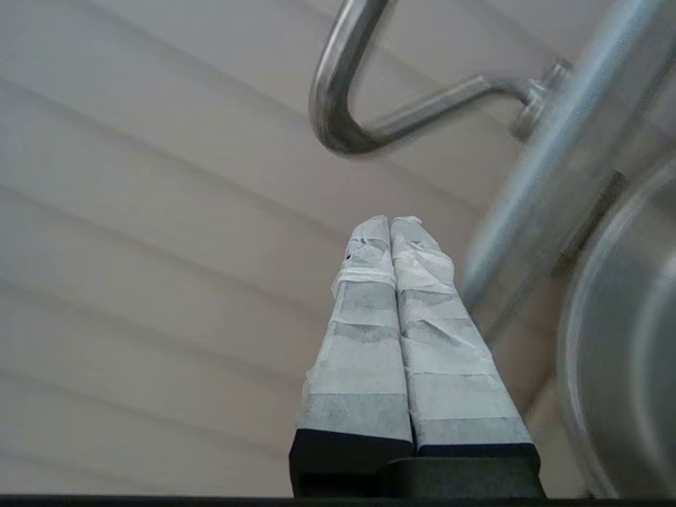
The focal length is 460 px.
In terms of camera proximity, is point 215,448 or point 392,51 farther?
point 215,448

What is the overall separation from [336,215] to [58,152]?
8.80 inches

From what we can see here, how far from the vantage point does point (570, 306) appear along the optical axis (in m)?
0.38

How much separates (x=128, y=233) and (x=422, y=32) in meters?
0.29

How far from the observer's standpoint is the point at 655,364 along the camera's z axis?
37.0 cm

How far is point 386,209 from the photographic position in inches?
16.21

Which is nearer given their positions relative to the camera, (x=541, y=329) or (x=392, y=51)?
(x=392, y=51)

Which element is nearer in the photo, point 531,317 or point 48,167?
point 48,167

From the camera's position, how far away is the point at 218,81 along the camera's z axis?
1.184 feet

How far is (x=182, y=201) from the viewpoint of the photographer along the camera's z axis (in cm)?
38.1

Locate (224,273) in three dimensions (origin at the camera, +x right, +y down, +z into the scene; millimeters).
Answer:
(-98, 17, 403)

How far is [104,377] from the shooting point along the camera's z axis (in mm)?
411

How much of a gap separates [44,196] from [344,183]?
0.24m

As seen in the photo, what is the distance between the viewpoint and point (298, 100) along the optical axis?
374 millimetres

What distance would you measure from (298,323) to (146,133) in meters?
0.21

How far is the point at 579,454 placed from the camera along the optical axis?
314mm

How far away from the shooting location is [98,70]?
0.35 metres

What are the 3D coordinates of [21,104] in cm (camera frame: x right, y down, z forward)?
(-23.5, -11.1, 34.6)

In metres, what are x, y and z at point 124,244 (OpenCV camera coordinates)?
(-0.176, -0.007, 0.383)

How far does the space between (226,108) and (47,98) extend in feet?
0.42

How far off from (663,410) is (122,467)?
1.565 feet
